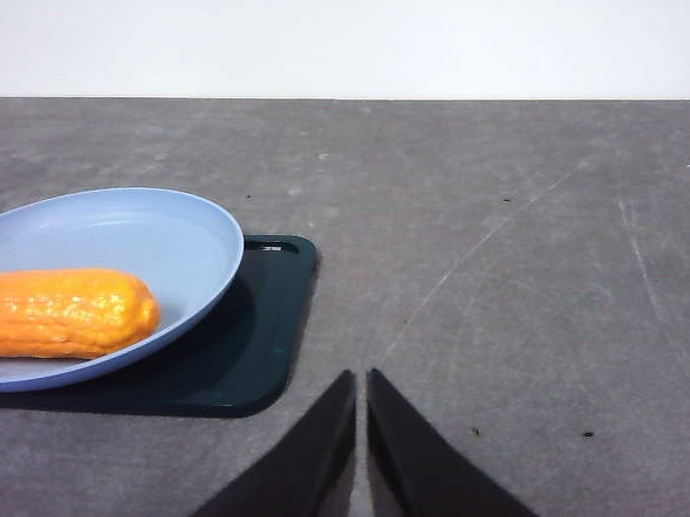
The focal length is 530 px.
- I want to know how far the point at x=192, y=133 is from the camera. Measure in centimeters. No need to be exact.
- Around 61 centimeters.
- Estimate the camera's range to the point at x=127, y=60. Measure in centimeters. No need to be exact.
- Roughly 70 centimeters from the viewpoint.
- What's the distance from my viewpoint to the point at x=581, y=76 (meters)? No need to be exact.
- The depth is 0.66 meters.
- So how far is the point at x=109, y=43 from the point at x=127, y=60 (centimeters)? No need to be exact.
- Roughly 3 centimeters.
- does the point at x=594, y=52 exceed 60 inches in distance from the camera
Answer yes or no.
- no
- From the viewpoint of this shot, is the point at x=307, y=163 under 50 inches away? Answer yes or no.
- yes
